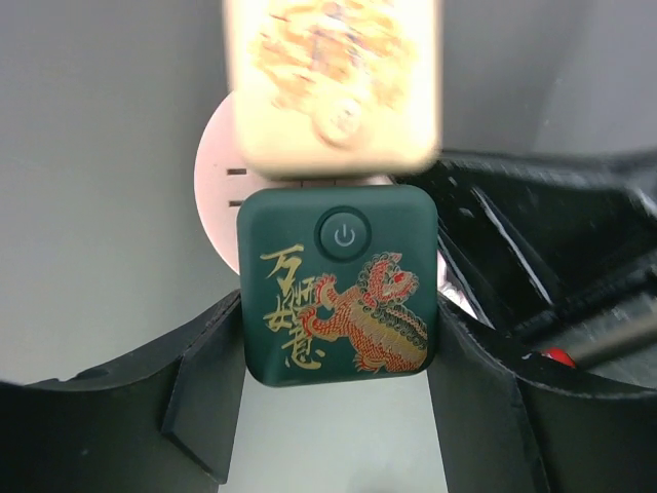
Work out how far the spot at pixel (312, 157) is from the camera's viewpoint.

Looks like 11.0 cm.

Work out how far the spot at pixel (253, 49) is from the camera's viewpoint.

Looks like 10.5 cm.

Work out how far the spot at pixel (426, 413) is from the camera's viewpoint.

Looks like 24.9 cm.

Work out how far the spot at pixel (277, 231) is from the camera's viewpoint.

Looks like 11.1 cm.

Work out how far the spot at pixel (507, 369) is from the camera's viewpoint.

Looks like 7.6 cm.

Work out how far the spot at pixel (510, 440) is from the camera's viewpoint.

Looks like 7.0 cm.

